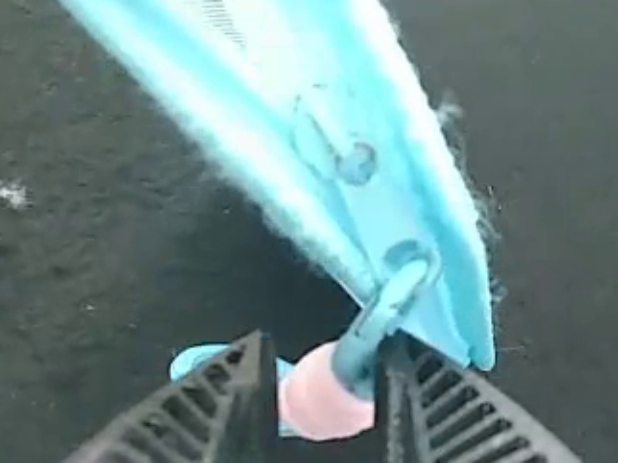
Please determine how far apart the point at (369, 183) and the point at (565, 269) are. In cm, please. Digits only. -> 19.1
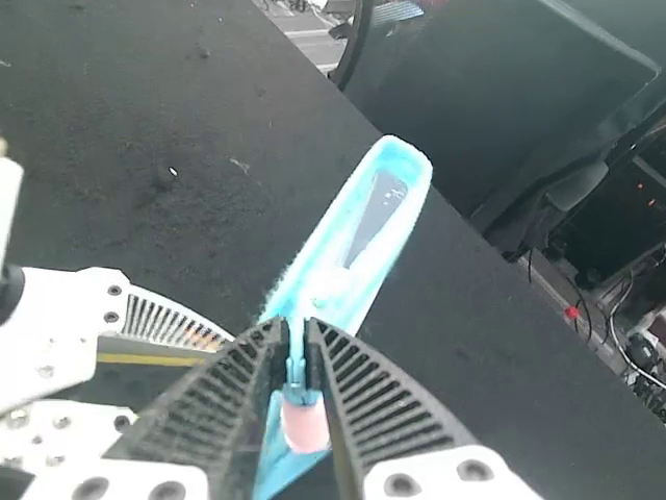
Please determine how far apart the point at (478, 244) and the point at (611, 304) are. In cm, please. Digits only. -> 135.0
